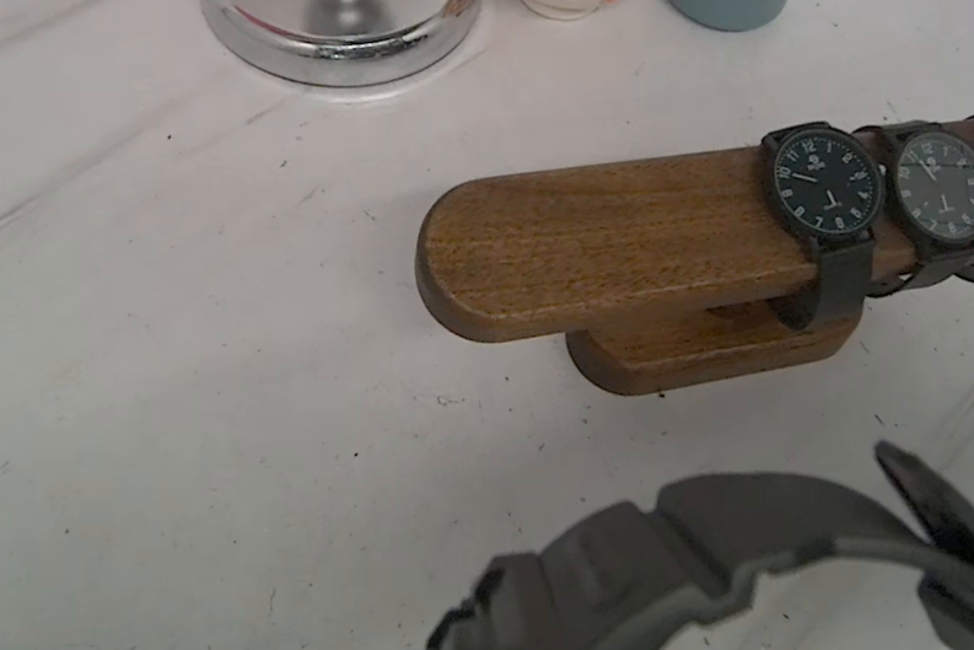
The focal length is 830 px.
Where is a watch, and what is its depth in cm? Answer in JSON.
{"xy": [759, 546], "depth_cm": 8.0}
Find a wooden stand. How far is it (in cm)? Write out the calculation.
Position in the image: (618, 238)
Edges: (425, 303), (807, 256)
Apparent span = √((807 − 425)² + (303 − 256)²) = 385 px
Physical span ≈ 12.7 cm
Depth = focal length × physical span / apparent span = 830 × 12.7 / 385 = 27.4 cm
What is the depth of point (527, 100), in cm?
41.0
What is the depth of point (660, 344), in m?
0.315
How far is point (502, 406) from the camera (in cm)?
31.9
